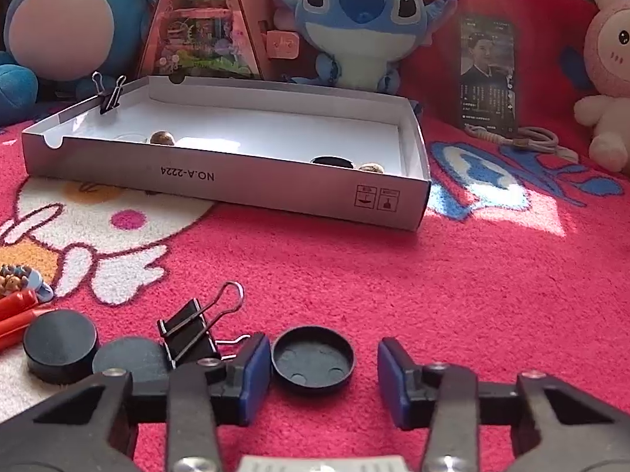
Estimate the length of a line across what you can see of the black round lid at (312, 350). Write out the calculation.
Real span: about 2.6 cm
Endpoints: (311, 395), (314, 326)
Span in the image = sqrt((314 - 311)^2 + (395 - 326)^2) = 69 px
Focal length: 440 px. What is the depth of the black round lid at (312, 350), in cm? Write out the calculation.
Depth = focal length * real span / span in the image = 440 * 2.6 / 69 = 16.6 cm
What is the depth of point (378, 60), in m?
0.458
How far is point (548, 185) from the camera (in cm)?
36.6
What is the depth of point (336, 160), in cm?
33.2
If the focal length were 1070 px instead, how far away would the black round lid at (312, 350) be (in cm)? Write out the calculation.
Depth = focal length * real span / span in the image = 1070 * 2.6 / 69 = 40.3 cm
